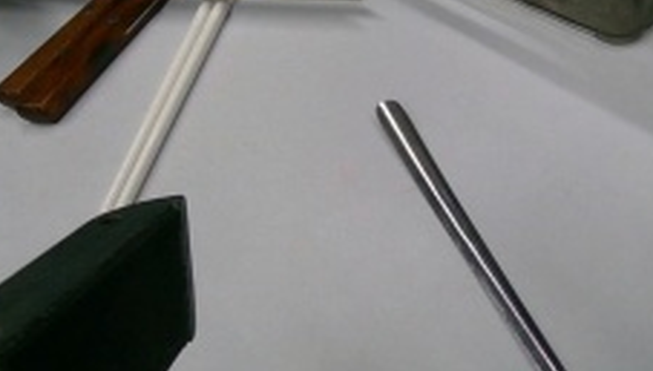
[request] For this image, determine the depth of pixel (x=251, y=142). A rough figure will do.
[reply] It's roughly 9 in from the lens.
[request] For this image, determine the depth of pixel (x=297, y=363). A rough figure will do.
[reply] It's roughly 7 in from the lens.
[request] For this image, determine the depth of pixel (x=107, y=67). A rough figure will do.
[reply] It's roughly 12 in from the lens.
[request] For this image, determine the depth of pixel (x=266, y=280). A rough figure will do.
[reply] It's roughly 8 in from the lens.
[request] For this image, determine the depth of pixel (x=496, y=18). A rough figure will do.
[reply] It's roughly 10 in from the lens.
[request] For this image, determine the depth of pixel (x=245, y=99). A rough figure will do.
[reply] It's roughly 10 in from the lens.
